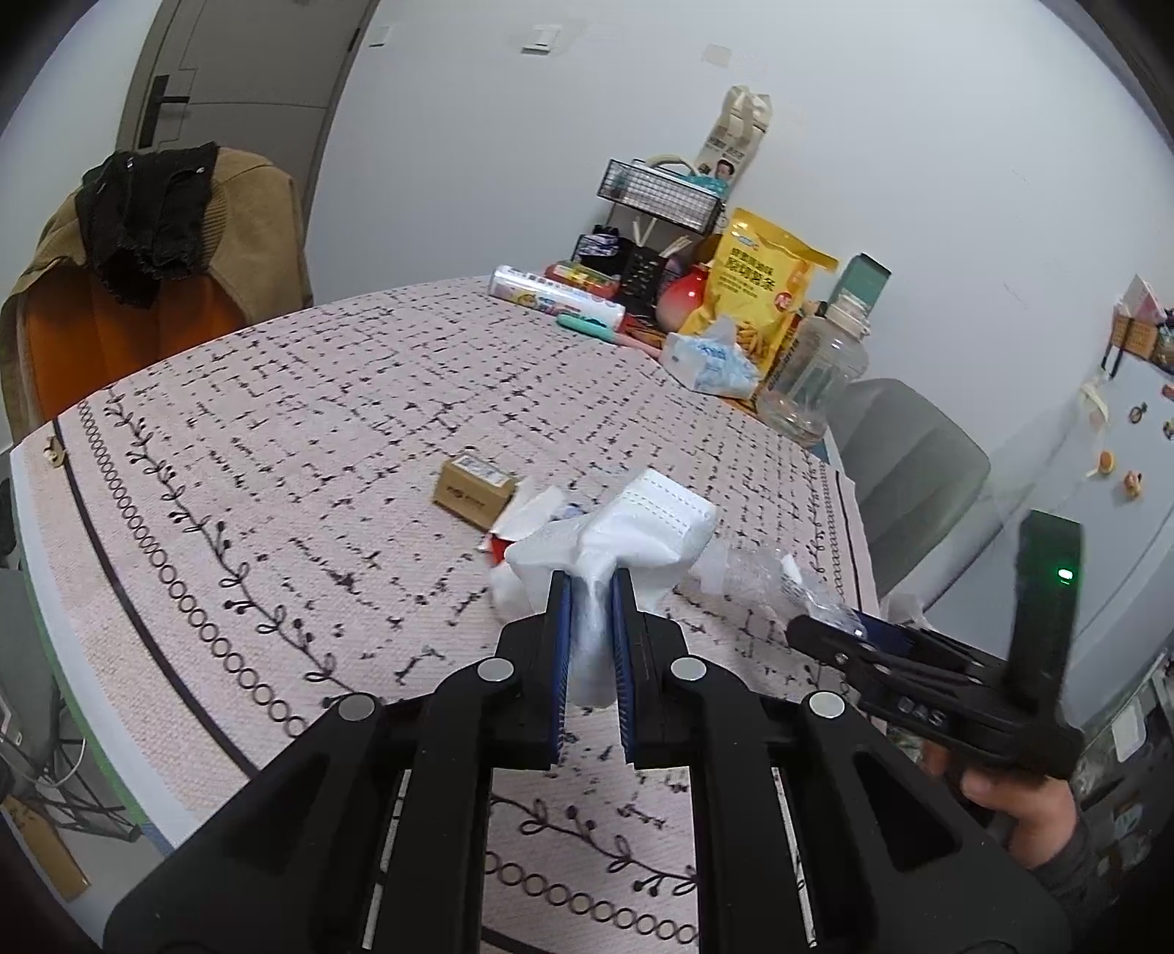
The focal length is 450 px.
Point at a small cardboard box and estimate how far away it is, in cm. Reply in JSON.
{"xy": [474, 490], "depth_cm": 26.5}
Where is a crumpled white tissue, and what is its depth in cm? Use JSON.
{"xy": [632, 528], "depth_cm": 12.9}
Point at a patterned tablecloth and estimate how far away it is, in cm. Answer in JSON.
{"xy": [294, 455], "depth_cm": 25.8}
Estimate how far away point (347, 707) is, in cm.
6.1
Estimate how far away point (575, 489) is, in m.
0.345
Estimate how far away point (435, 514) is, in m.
0.272
